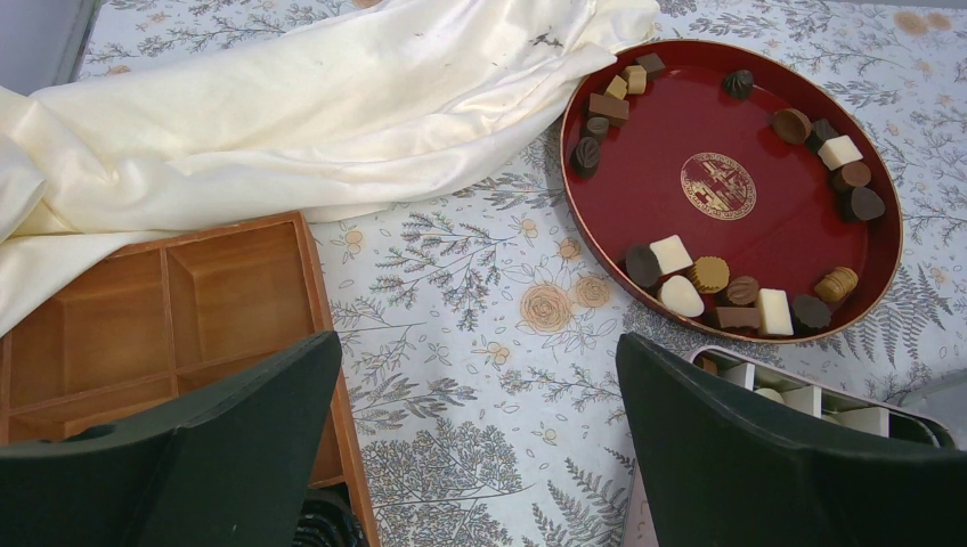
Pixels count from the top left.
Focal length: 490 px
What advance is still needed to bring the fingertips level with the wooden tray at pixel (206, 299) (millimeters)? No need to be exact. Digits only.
128
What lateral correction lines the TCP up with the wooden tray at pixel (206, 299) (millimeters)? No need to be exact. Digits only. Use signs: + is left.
+195
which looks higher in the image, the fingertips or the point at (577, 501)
the fingertips
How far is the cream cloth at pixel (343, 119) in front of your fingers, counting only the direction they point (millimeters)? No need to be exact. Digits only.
261
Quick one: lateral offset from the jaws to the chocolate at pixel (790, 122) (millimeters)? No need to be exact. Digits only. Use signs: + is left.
-286
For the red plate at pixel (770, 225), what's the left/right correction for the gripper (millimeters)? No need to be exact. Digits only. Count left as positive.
-249
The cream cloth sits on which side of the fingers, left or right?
left
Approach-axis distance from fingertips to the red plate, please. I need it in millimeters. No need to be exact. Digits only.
226
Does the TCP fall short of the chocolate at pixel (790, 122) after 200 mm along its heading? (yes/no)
yes
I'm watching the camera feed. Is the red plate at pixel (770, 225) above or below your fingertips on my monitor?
above
